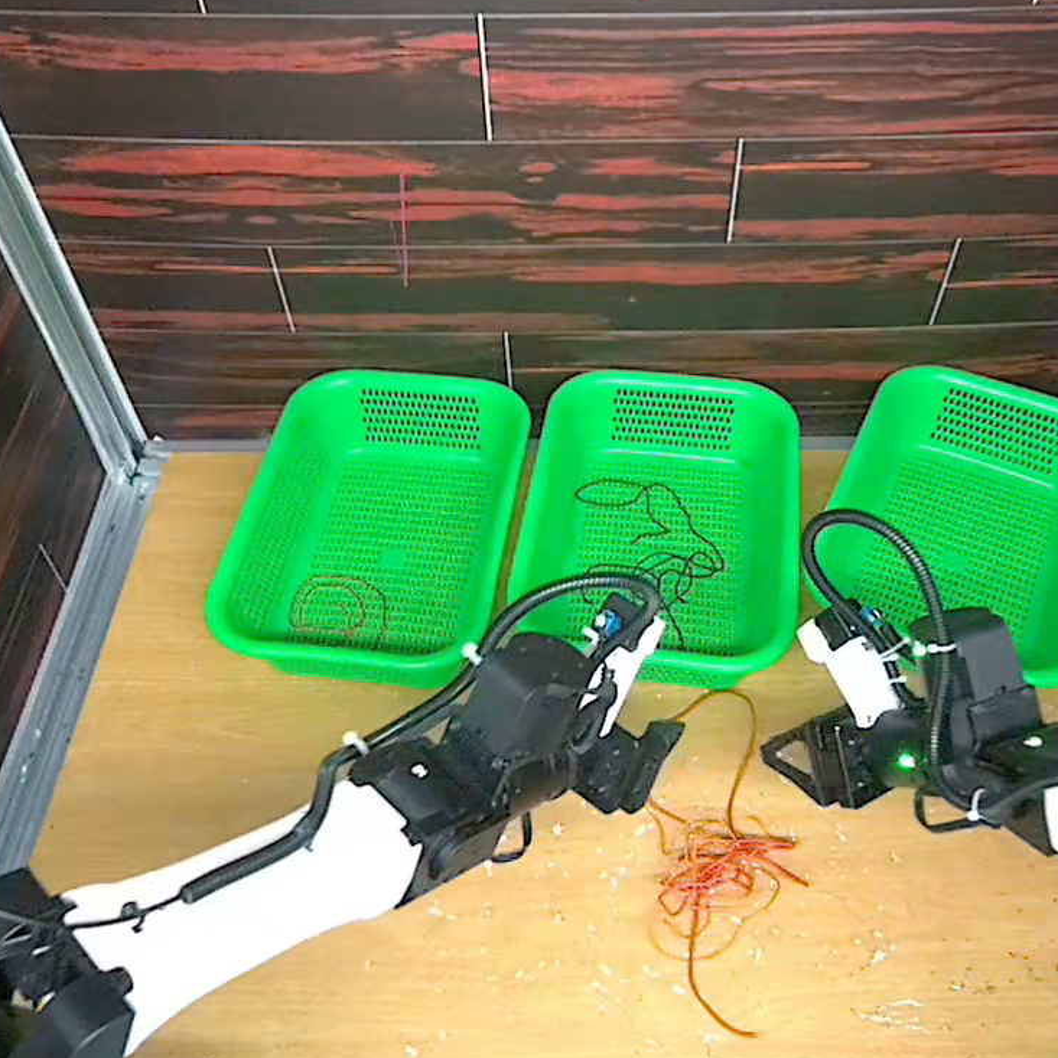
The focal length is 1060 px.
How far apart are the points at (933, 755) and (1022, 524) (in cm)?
51.7
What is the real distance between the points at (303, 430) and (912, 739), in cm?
70.7
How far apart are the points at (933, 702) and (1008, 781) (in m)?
0.087
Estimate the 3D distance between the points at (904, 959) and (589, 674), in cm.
42.6
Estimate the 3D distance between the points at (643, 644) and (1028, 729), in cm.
26.0
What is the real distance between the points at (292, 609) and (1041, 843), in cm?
72.8
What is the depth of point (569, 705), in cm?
63.6
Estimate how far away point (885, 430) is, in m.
1.136
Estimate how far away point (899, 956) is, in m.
0.867
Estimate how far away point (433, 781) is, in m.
0.626
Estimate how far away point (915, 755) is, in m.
0.748
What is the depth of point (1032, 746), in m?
0.654
